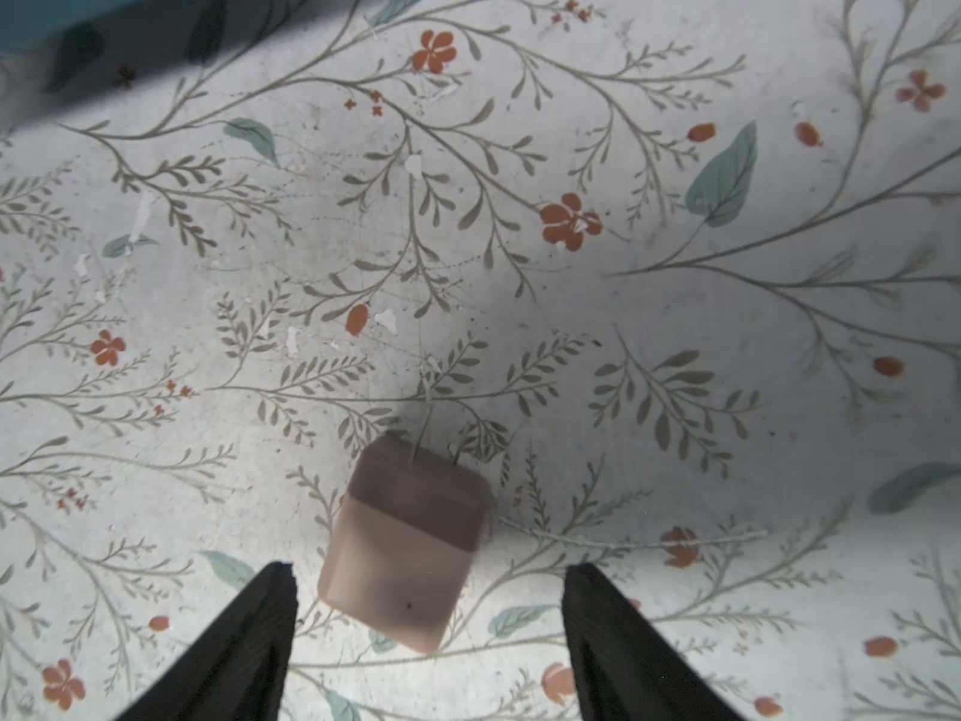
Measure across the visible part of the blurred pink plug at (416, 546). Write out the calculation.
Real span ≈ 4.0 cm
Opposite edges: (338, 514), (470, 569)
Apparent span = √((470 − 338)² + (569 − 514)²) = 143 px
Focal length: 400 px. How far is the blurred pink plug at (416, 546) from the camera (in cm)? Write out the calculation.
Depth = focal length × real span ÷ apparent span = 400 × 4.0 ÷ 143 = 11.2 cm
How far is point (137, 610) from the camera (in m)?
0.154
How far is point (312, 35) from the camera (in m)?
0.151
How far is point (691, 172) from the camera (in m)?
0.132
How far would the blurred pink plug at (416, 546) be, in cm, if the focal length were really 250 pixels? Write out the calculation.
Depth = focal length × real span ÷ apparent span = 250 × 4.0 ÷ 143 = 7.0 cm
